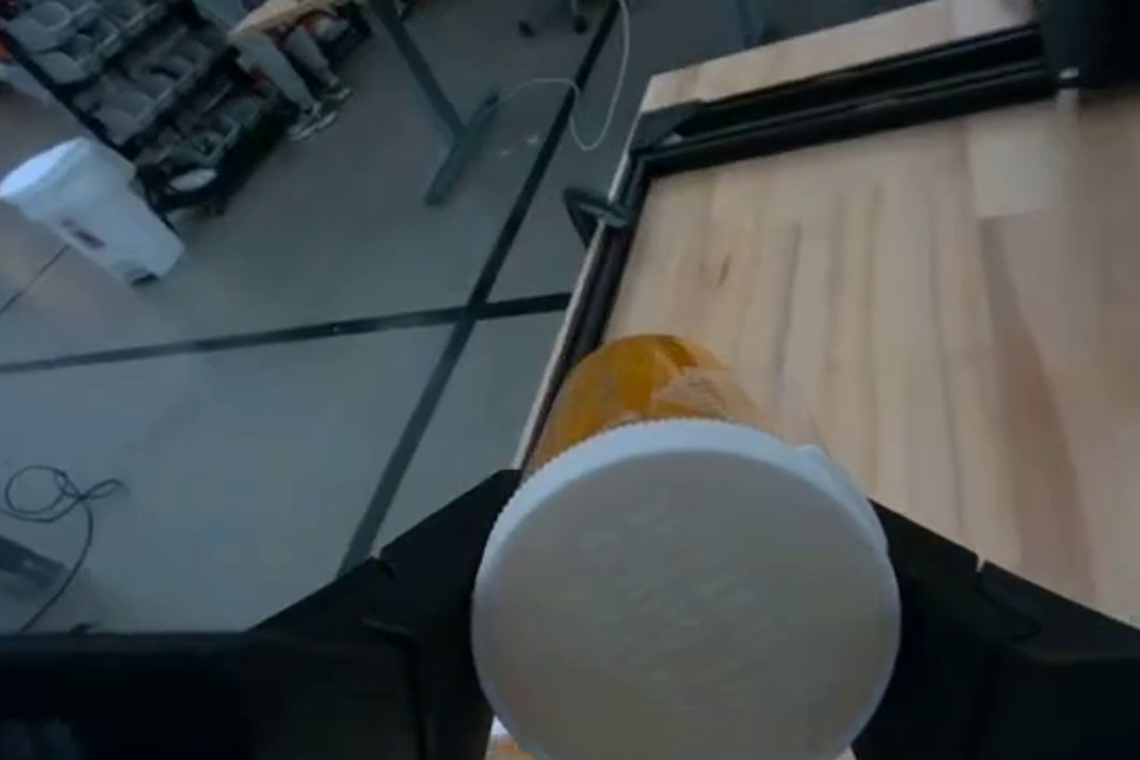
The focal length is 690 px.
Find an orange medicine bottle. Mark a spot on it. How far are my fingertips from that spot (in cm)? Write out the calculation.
Where the fingertips would meet: at (669, 511), depth ≈ 11.0 cm
Orange medicine bottle: at (669, 532), depth ≈ 6.8 cm
Forward = object depth - fingertip depth = 6.8 - 11.0 = -4.2 cm
Right of the fingertips ≈ -0.4 cm
Down from the fingertips ≈ -0.5 cm
Distance = sqrt(forward^2 + right^2 + down^2) = sqrt((-4.2)^2 + (-0.4)^2 + (-0.5)^2) = 4.2 cm
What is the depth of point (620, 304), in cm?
52.4
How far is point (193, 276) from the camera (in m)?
3.231
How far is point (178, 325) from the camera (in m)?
2.942
